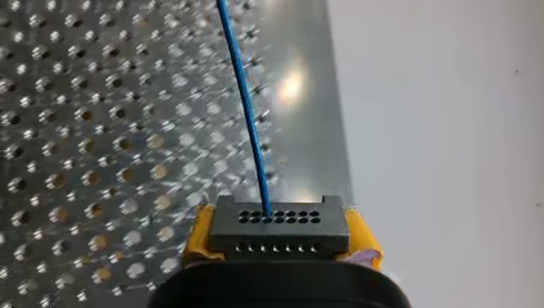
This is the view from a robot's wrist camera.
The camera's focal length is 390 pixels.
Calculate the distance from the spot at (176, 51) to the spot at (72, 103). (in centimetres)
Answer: They're about 7.2 cm apart.
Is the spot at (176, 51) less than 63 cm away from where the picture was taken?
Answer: Yes.
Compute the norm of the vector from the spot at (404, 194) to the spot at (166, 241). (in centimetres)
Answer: Just about 17.5 cm.
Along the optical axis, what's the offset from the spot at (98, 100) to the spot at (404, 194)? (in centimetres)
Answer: Around 4.8 cm, I think.
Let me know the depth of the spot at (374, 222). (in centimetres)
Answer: That's 28.2 cm.
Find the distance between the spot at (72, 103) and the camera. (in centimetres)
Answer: 23.8 cm from the camera.
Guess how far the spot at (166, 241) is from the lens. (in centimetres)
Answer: I'd estimate 24.4 cm.
